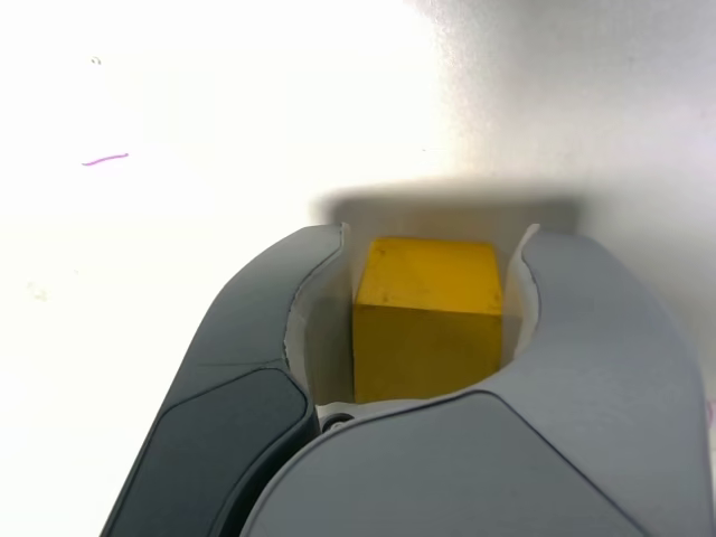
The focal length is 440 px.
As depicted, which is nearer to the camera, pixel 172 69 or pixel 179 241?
pixel 172 69

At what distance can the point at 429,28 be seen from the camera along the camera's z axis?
11.2cm

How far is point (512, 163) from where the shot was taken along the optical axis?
0.414ft

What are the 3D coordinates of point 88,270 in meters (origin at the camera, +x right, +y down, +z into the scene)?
(-0.111, 0.000, 0.181)

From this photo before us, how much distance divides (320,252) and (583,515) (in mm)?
72

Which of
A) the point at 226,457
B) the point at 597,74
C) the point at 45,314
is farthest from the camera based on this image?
the point at 45,314

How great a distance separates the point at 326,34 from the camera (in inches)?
4.61

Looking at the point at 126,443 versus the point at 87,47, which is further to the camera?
the point at 126,443

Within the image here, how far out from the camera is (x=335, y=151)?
0.134 metres

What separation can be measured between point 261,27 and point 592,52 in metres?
0.087

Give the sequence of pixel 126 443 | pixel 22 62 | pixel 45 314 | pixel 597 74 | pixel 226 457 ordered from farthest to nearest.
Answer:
pixel 126 443, pixel 45 314, pixel 22 62, pixel 597 74, pixel 226 457

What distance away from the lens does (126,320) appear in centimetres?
19.3

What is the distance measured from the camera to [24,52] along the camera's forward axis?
0.442 ft

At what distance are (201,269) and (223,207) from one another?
1.19 inches

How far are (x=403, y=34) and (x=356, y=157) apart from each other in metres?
0.036

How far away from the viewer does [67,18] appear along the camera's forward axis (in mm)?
127

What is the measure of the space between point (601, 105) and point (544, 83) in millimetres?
16

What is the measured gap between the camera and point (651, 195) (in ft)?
0.406

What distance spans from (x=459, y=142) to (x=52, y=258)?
0.170 metres

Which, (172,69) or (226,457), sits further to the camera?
(172,69)

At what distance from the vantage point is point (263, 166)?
0.141 meters

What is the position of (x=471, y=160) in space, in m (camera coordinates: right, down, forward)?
(0.034, -0.032, 0.128)

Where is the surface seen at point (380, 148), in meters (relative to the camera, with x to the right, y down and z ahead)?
(0.008, -0.036, 0.131)
